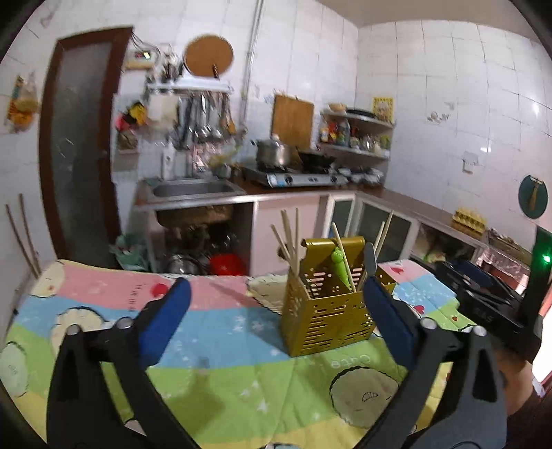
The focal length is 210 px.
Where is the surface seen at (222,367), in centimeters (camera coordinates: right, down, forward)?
(-7.6, 20.8, 24.2)

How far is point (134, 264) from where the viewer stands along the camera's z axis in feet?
3.237

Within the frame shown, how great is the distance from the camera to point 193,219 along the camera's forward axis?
1030 millimetres

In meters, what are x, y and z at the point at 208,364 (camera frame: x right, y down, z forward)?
(-0.095, 0.205, 0.241)

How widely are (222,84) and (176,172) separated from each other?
0.692 meters

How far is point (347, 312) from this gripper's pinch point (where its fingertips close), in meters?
0.187

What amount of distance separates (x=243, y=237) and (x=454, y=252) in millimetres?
1571

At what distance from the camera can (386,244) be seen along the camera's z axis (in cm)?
144.5

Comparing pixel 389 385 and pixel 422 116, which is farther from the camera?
pixel 422 116

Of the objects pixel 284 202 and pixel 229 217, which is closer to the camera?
pixel 229 217

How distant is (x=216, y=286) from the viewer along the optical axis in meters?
0.398

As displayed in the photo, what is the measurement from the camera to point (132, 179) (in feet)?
3.855

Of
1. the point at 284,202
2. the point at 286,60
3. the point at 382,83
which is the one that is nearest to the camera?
the point at 284,202

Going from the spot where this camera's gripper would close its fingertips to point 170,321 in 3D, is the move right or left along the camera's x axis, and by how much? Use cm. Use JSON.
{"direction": "left", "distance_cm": 4.9}

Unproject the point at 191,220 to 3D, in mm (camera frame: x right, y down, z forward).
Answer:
(-429, 5, 1032)

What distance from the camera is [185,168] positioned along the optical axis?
135.3 centimetres

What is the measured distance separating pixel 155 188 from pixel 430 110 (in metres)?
2.254

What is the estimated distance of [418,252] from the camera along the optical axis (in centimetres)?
126.8

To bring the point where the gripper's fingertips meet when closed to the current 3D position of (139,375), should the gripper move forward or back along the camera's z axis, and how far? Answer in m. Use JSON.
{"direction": "back", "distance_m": 0.090}

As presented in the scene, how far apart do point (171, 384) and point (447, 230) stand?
148.8 cm

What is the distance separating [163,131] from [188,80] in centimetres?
38.0

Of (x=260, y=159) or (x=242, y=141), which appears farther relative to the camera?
(x=242, y=141)

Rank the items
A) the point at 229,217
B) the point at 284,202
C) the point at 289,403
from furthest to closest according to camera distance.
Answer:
the point at 284,202
the point at 229,217
the point at 289,403

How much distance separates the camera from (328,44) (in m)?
1.576

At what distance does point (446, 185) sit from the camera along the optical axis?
4.583 ft

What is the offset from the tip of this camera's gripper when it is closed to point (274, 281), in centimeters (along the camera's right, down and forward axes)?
(-0.3, 9.5, 30.6)

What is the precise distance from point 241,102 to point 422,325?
5.410ft
